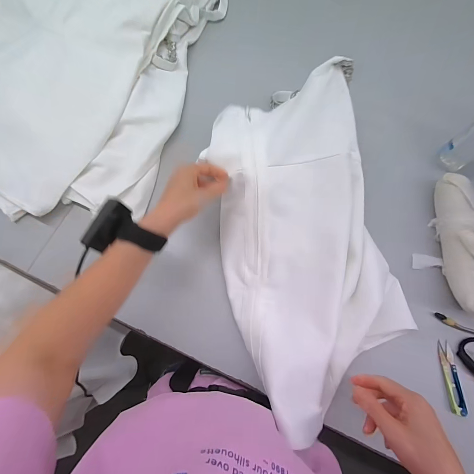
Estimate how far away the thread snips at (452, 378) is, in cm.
41.2
